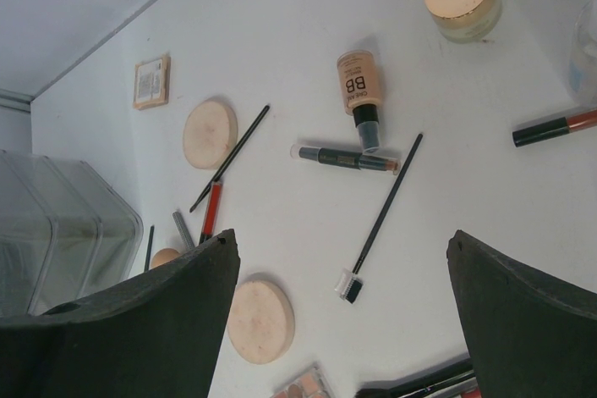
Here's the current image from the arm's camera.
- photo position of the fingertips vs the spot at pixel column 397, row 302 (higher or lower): higher
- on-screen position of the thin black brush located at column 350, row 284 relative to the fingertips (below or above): below
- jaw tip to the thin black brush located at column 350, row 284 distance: 22 cm
